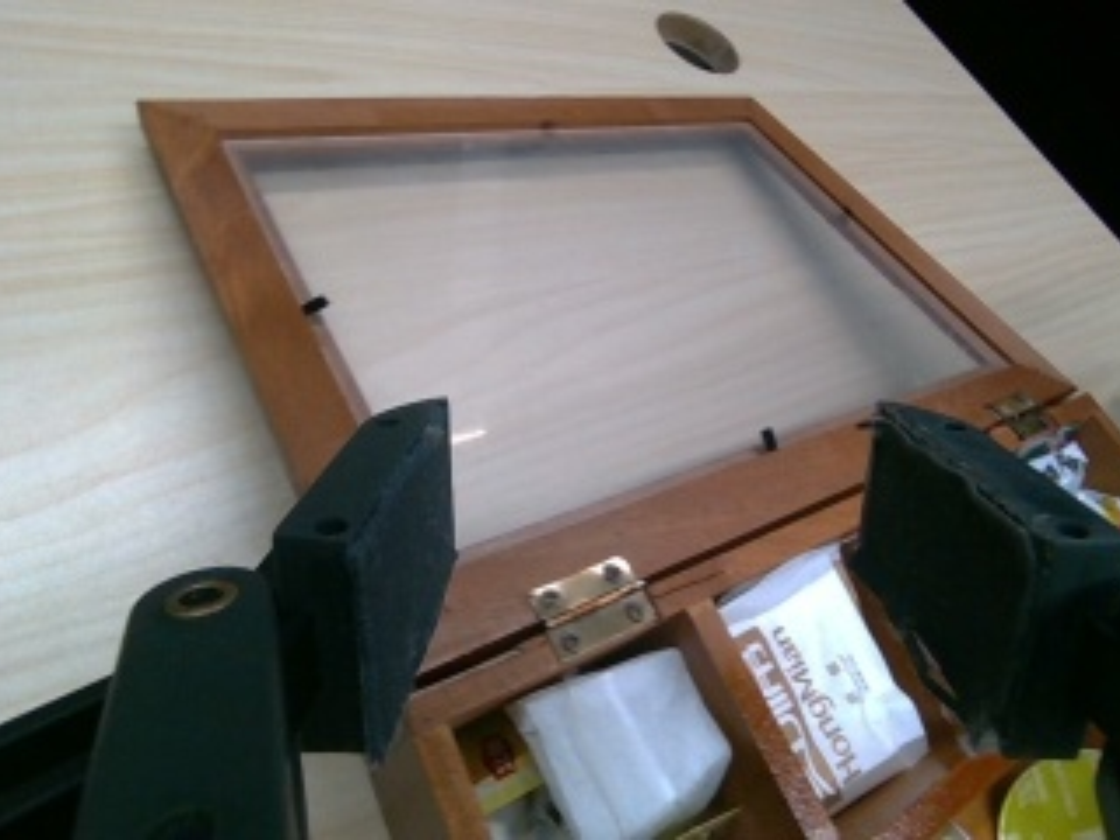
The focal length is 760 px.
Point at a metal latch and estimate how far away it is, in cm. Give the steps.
Position in the image: (593, 607)
Endpoints: (578, 571), (608, 645)
Size in the image = √((608 − 578)² + (645 − 571)²) = 80 px
Real size ≈ 1.6 cm
Depth = focal length × real size ÷ size in the image = 760 × 1.6 ÷ 80 = 15.2 cm
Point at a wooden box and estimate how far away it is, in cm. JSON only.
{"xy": [603, 267], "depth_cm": 28.3}
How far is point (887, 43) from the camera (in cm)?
50.1
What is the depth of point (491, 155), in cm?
29.0
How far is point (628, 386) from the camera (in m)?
0.257
